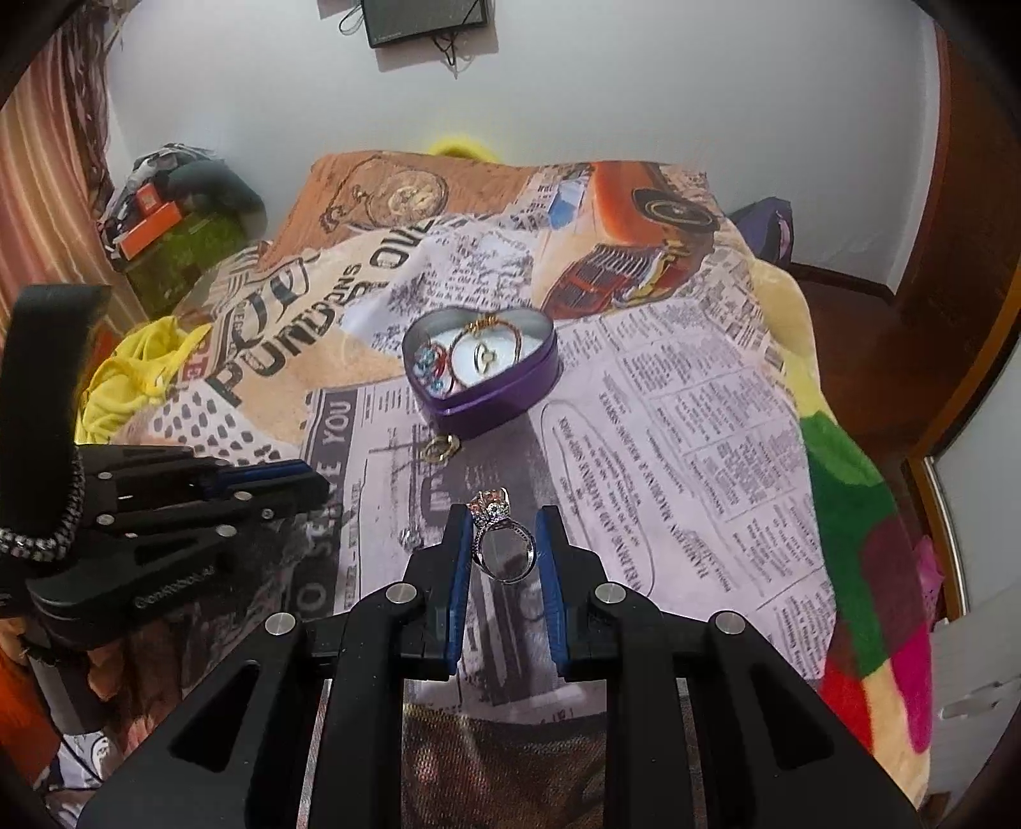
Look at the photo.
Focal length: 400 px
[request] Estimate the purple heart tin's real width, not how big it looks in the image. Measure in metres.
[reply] 0.09 m
